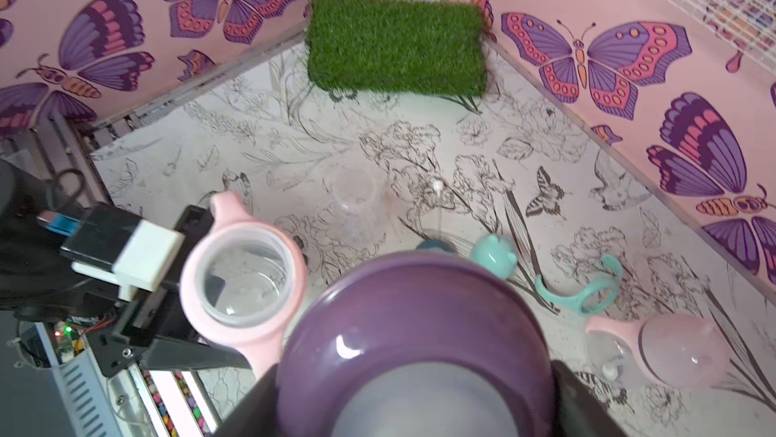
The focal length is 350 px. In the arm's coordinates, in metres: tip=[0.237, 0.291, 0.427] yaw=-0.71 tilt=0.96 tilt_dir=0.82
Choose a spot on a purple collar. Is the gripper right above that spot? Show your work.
Purple collar: at (411, 311)
Going straight down, the gripper lands at: (417, 384)
Error right in the image ≈ -0.004 m
Error up in the image ≈ 0.012 m
Image right, in the arm's axes = (cos(yaw), sin(yaw)) = (cos(-0.71), sin(-0.71)) = (0.758, -0.652)
Image up, in the arm's axes = (-sin(yaw), cos(yaw)) = (0.652, 0.758)
Move = error right * image right + error up * image up = -0.004 * (0.758, -0.652) + 0.012 * (0.652, 0.758) = (0.005, 0.012) m
New position = tip + move = (0.237, 0.291) + (0.005, 0.012) = (0.242, 0.303) m
Distance to move = sqrt(0.005^2 + 0.012^2) = 0.013 m
Lined up (within 0.02 m)? 0.013 < 0.02, so yes
